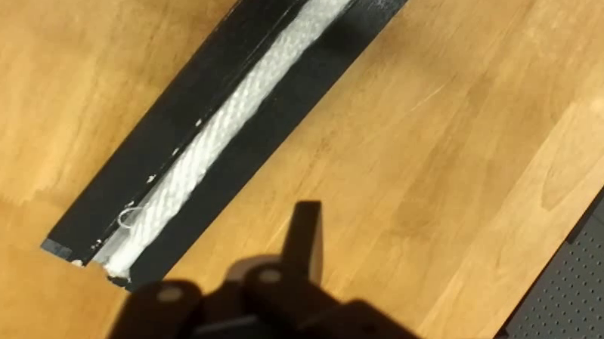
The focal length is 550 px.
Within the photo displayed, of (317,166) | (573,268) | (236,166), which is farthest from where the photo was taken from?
(573,268)

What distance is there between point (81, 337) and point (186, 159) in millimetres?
196

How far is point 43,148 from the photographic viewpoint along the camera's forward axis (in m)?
0.38

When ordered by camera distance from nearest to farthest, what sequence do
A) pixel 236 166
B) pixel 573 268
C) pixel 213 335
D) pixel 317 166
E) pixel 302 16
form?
pixel 213 335 < pixel 302 16 < pixel 236 166 < pixel 317 166 < pixel 573 268

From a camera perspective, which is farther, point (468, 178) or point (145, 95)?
point (468, 178)

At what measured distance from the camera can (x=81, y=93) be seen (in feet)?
1.20

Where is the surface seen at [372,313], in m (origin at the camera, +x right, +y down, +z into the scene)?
(0.012, 0.025, 0.094)

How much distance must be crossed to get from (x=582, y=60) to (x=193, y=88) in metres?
0.27

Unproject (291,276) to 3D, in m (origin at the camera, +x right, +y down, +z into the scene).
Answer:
(-0.002, 0.022, 0.116)

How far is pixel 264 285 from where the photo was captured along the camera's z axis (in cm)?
11.3

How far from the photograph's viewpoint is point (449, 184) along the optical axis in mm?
409

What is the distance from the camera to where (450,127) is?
1.280 feet

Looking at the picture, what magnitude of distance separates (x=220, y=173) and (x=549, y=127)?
242mm

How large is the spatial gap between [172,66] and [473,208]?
241 millimetres

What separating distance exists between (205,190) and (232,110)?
0.169ft

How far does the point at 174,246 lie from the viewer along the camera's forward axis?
1.125 feet

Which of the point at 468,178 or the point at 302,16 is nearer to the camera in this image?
the point at 302,16

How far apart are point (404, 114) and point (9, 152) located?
257mm

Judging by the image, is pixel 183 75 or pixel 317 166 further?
pixel 317 166

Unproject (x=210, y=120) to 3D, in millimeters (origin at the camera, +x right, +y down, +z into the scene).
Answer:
(-50, -27, 315)

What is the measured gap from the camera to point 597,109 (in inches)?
15.39

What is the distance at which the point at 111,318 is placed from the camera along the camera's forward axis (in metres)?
0.43

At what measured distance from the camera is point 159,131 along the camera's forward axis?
31.6 centimetres
